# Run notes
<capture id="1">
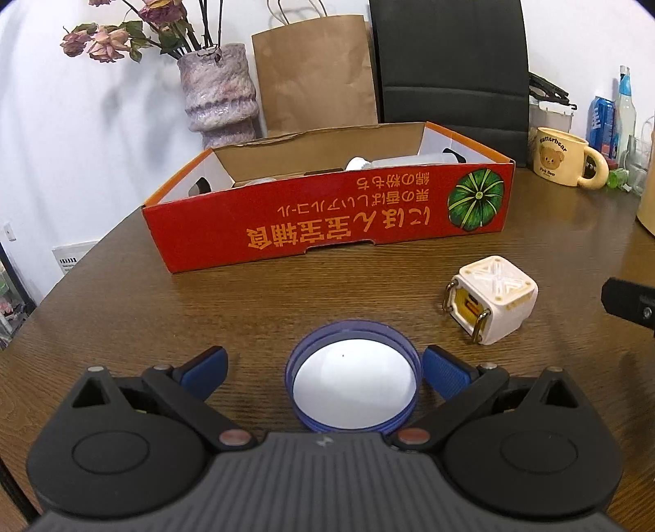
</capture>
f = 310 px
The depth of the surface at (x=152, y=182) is 654mm.
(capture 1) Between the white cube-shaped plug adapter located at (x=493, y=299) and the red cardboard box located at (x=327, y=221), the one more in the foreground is the white cube-shaped plug adapter.
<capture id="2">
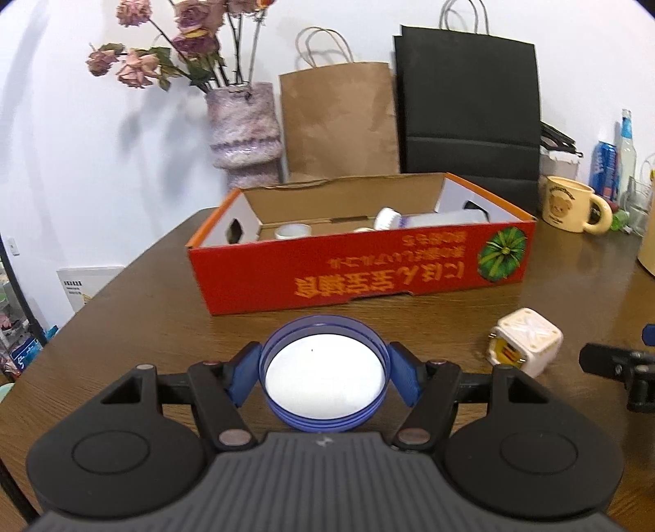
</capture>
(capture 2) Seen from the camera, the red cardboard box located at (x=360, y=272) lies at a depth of 257mm.
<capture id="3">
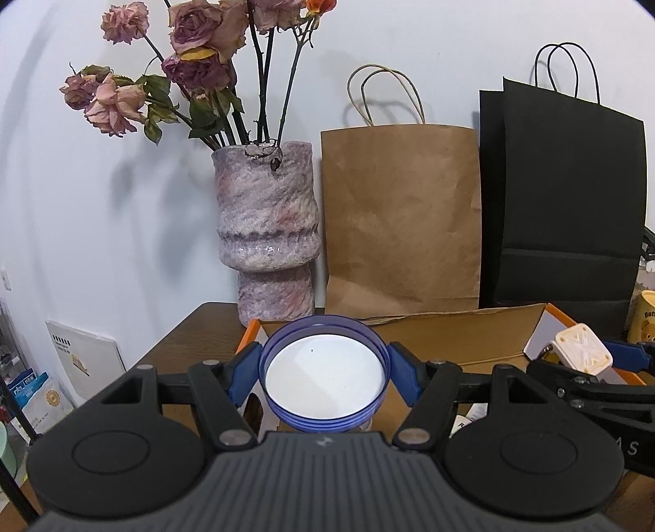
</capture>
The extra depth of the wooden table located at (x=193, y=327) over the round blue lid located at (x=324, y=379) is 276mm.
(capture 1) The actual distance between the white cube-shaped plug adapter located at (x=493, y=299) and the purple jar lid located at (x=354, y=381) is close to 85mm.
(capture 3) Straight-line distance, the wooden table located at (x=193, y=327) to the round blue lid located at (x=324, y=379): 339mm.
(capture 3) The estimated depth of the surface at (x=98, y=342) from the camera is 647mm.
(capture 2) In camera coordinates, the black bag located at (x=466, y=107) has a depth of 407mm.
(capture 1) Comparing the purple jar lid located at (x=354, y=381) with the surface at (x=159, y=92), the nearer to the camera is the purple jar lid located at (x=354, y=381).
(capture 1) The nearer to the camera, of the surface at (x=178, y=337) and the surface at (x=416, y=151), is the surface at (x=178, y=337).
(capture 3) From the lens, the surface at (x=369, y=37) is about 340mm away.
